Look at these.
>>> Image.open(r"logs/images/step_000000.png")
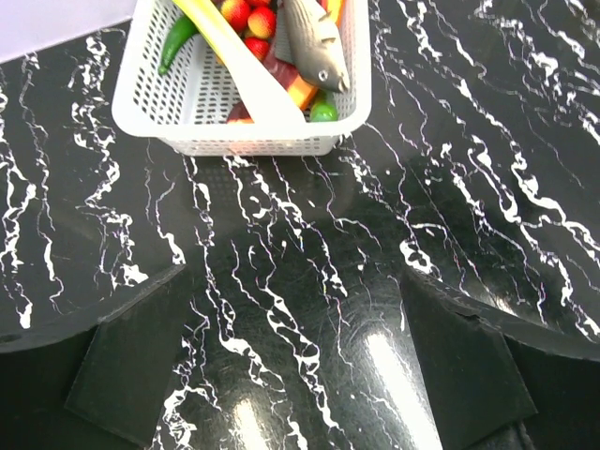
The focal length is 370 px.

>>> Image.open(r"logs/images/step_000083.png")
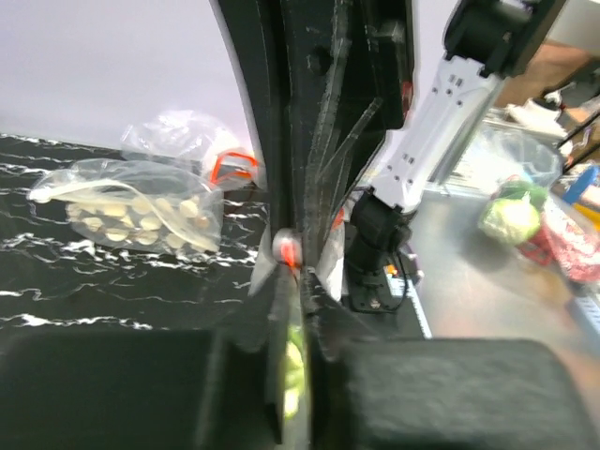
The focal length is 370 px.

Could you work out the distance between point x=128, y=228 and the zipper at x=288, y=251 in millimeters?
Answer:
460
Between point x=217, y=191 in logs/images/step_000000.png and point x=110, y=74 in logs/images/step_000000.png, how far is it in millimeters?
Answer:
263
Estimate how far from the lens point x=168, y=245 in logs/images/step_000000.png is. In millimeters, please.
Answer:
427
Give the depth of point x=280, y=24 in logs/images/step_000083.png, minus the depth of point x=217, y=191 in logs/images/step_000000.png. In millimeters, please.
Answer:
-327
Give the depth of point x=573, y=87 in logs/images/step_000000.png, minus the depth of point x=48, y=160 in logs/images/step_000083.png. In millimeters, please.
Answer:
-161
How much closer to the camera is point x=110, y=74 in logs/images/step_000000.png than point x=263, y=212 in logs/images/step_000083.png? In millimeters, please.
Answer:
141
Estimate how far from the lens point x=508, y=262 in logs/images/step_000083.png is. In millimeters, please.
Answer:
722
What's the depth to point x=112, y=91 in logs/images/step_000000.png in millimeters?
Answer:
515
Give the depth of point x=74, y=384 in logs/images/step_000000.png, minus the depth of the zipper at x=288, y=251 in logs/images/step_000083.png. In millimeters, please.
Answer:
-74
